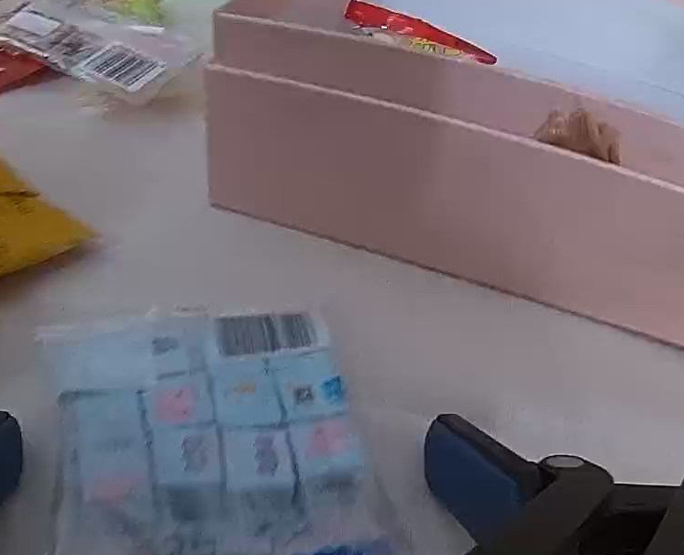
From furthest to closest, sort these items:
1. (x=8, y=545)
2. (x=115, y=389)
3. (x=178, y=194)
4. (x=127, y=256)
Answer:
(x=178, y=194) → (x=127, y=256) → (x=115, y=389) → (x=8, y=545)

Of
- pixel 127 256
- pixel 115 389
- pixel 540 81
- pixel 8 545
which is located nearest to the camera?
pixel 8 545

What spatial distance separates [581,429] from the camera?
0.17 meters

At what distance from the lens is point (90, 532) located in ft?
0.42

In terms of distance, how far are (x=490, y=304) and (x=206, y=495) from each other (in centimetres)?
10.3

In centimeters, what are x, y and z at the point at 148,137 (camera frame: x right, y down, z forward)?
(-7.2, -5.3, 24.8)

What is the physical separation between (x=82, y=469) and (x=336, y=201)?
10.8cm

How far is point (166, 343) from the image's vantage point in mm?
162

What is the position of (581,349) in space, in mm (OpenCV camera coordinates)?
(70, 21, 190)

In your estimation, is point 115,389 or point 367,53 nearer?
point 115,389

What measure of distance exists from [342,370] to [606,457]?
0.241 feet

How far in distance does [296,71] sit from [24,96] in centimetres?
14.8

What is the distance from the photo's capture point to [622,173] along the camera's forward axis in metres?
0.17

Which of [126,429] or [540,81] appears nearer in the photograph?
[126,429]

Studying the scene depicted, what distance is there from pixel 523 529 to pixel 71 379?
116mm

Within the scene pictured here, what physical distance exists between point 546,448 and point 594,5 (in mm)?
253

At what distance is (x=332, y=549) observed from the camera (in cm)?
13.4

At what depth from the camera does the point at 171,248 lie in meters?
0.20

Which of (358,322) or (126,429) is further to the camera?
(358,322)

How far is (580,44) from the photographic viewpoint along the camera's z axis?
32.8 cm

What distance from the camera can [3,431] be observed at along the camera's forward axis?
0.12 meters

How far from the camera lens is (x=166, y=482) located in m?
0.14

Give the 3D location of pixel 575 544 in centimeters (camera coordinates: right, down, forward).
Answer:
(3.0, 3.2, 7.6)
